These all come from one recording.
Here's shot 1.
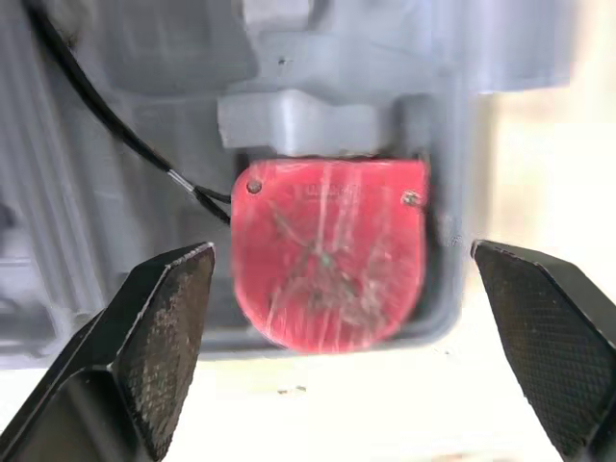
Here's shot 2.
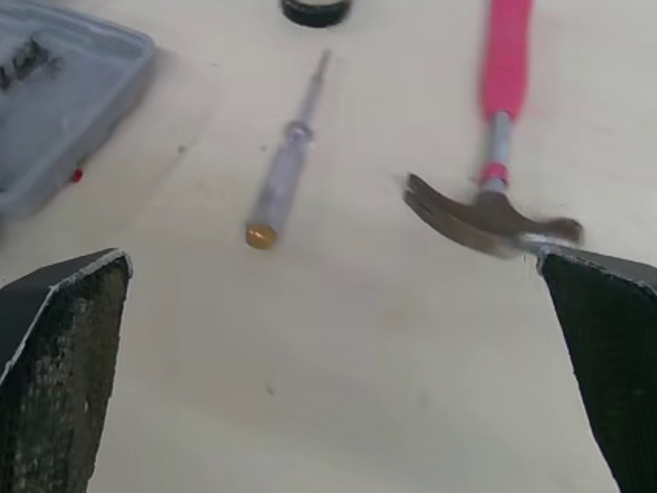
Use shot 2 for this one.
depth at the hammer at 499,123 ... 293 mm
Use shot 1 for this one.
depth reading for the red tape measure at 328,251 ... 104 mm
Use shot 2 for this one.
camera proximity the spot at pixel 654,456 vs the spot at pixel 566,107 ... the spot at pixel 654,456
